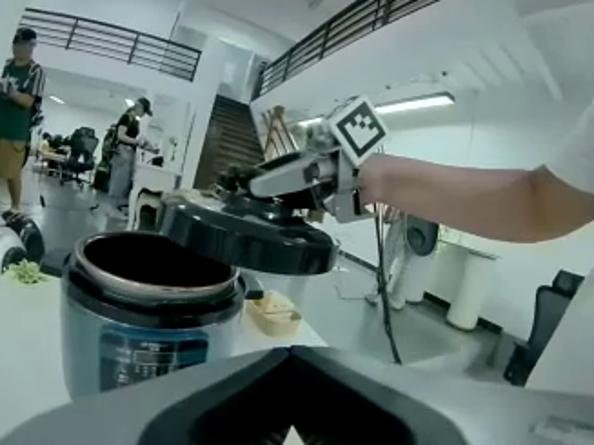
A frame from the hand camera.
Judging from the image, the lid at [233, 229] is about 19 cm long.
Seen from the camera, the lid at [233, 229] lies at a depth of 26 cm.
